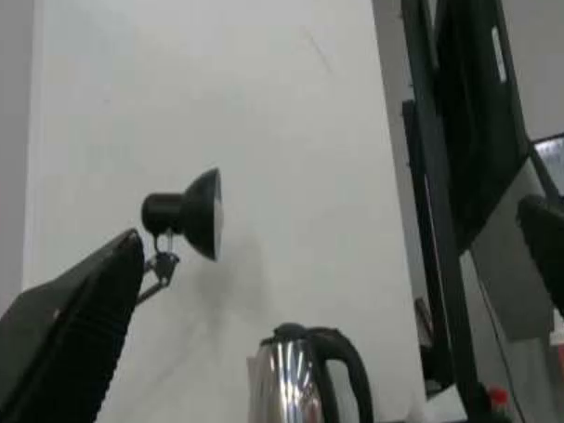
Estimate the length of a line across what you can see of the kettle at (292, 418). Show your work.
Physical size ≈ 19.5 cm
Opposite edges: (249, 418), (373, 418)
Size in the image = 373 - 249 = 124 px
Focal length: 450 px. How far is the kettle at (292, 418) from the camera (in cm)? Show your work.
Depth = focal length · physical size / size in the image = 450 · 19.5 / 124 = 70.8 cm
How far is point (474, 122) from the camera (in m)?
0.863
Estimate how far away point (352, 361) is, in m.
0.698
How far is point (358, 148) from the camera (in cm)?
83.5
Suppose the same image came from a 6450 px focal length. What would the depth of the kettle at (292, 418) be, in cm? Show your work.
Depth = focal length · physical size / size in the image = 6450 · 19.5 / 124 = 1014.3 cm
